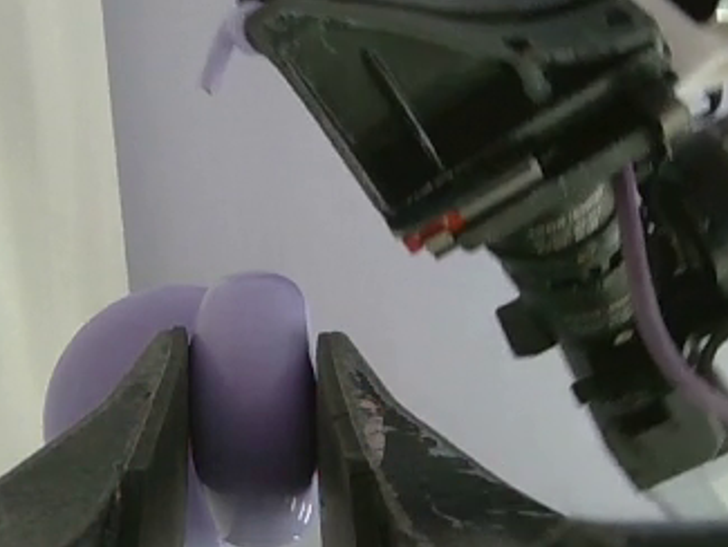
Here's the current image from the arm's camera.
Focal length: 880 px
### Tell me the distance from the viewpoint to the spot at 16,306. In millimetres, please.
It's about 425 millimetres away.

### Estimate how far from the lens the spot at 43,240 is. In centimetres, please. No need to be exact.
Roughly 49 centimetres from the viewpoint.

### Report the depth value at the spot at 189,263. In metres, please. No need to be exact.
Estimated at 0.83 metres.

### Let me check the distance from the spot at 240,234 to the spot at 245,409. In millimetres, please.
Approximately 702 millimetres.

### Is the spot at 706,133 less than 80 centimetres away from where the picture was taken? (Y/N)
Y

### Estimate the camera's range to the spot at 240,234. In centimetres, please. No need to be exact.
Approximately 83 centimetres.

